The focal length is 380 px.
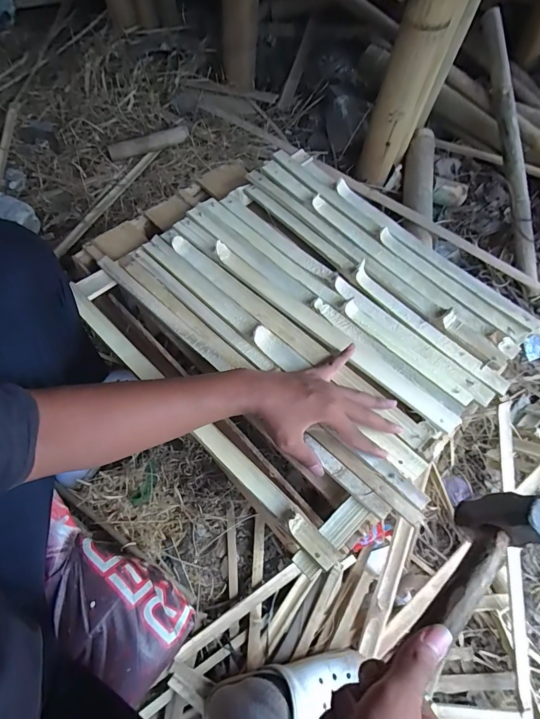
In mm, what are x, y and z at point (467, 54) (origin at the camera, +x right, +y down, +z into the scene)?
(656, -1023, 1402)

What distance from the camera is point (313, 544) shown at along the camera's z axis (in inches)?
16.29

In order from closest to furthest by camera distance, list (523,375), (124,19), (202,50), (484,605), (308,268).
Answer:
(308,268)
(484,605)
(523,375)
(202,50)
(124,19)

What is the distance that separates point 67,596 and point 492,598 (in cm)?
71.8

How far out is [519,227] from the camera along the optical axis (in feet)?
3.420

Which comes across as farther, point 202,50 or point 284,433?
point 202,50

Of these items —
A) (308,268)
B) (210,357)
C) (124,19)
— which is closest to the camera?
(210,357)

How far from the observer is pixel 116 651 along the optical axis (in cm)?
46.0

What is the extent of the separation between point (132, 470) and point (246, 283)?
1.414ft

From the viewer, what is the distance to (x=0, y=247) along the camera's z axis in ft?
1.325

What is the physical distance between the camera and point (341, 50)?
137.1 cm

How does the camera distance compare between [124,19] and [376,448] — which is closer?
[376,448]

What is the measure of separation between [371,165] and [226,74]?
0.537 meters

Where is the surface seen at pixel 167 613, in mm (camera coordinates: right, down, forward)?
(-144, 354, 511)

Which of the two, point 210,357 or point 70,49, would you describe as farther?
point 70,49

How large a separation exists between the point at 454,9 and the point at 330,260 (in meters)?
0.628

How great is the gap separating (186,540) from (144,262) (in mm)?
536

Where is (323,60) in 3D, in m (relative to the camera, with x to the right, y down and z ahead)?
(0.176, -1.025, 1.384)

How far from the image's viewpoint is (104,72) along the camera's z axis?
1.135 meters

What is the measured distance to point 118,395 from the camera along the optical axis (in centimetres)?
38.9

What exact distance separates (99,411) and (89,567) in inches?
10.58

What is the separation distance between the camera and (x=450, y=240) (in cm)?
105.0

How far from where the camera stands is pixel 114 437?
15.16 inches
